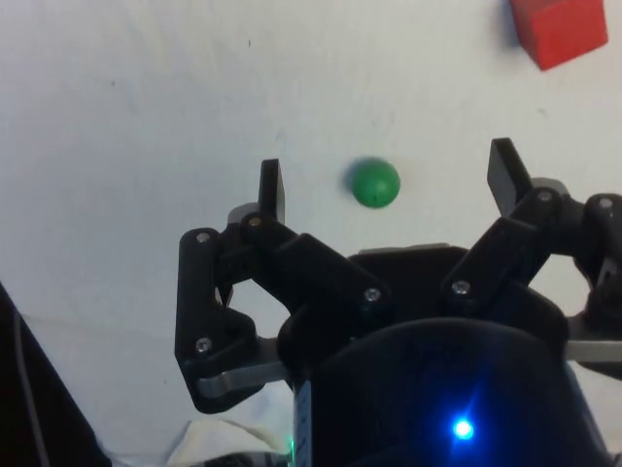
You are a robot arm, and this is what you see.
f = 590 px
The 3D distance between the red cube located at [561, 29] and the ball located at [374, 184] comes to 0.18 m.
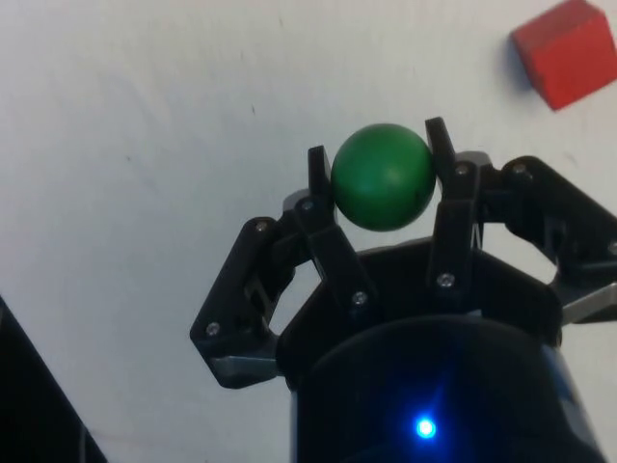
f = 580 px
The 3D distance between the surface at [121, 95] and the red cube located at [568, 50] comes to 0.32 m.
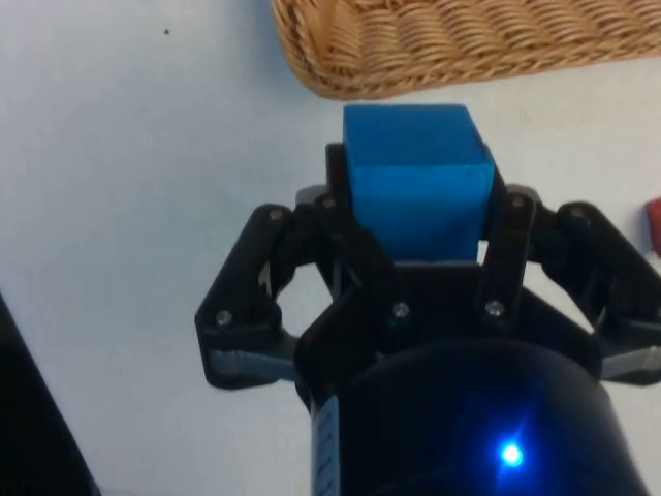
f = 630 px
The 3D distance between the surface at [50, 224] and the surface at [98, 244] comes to 0.03 m.
